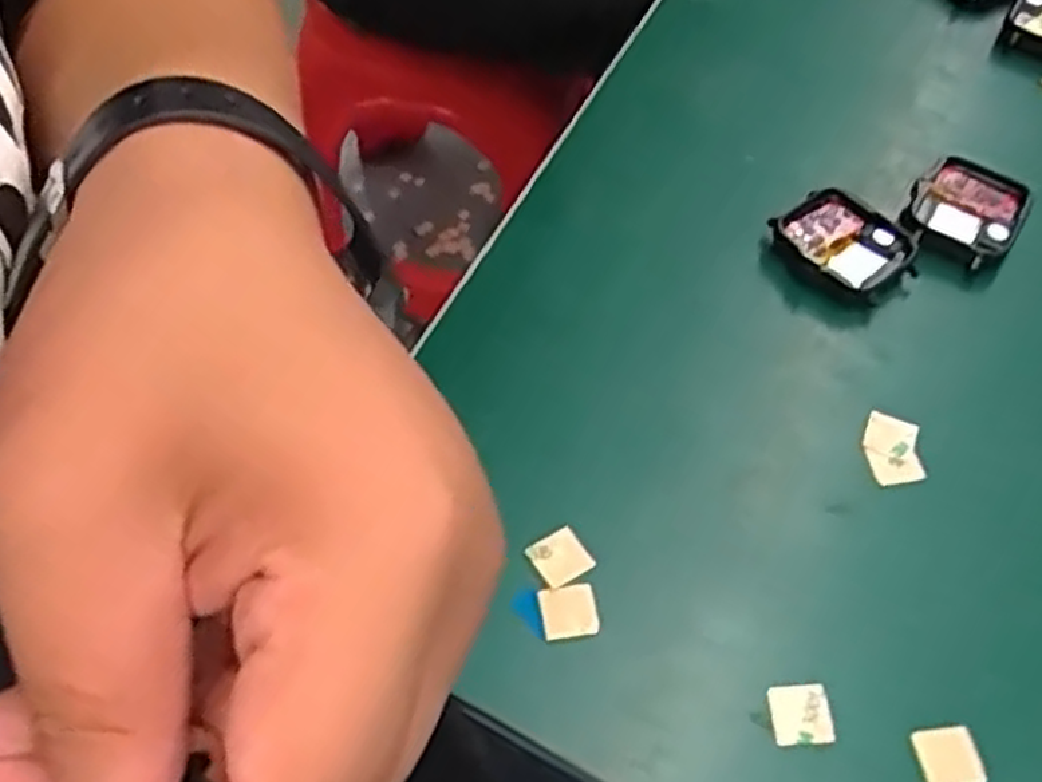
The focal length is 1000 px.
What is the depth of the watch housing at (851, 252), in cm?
35.8
